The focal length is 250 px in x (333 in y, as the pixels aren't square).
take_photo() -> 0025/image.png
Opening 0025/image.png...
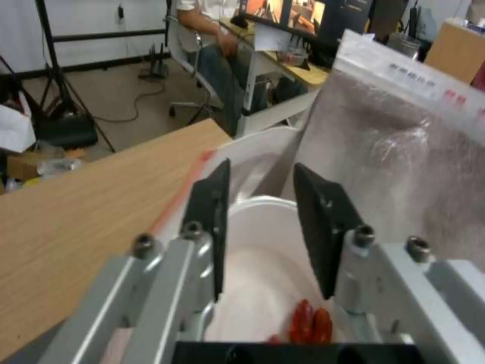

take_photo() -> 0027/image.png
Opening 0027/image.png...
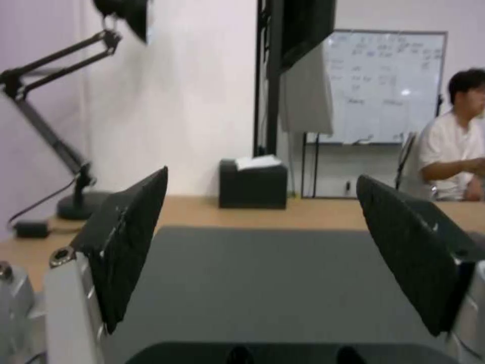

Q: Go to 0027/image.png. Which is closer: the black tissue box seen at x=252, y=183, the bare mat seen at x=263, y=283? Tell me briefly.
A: Should be the bare mat.
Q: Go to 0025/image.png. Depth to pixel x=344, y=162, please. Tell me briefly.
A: 30.2 centimetres from the camera.
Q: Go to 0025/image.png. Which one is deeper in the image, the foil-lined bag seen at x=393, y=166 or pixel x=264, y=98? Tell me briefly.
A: Farther: pixel x=264, y=98
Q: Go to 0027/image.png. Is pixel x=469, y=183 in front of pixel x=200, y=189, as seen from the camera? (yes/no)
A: no
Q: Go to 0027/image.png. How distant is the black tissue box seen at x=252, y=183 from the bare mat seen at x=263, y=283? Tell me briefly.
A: Just about 34.2 centimetres.
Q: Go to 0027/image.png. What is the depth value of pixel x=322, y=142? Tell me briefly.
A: Somewhere near 287.9 centimetres.
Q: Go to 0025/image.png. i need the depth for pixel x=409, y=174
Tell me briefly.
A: Depth: 27.5 centimetres.
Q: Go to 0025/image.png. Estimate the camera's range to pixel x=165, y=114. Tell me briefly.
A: 230.9 centimetres from the camera.
